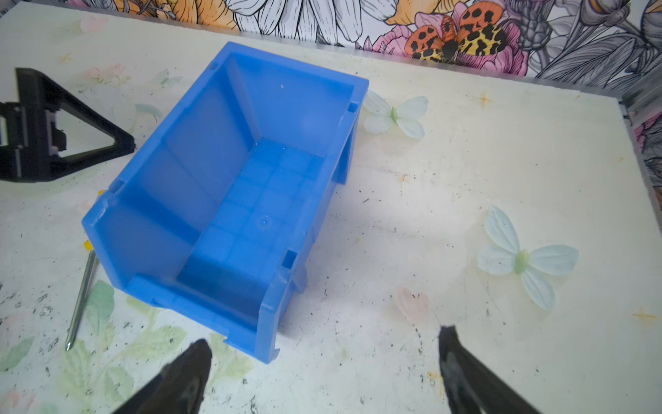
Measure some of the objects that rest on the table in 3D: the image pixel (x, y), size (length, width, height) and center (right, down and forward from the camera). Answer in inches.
- blue plastic bin: [216, 221], [9.0, 6.1, 4.5], [-2.9, -0.3, 9.1] in

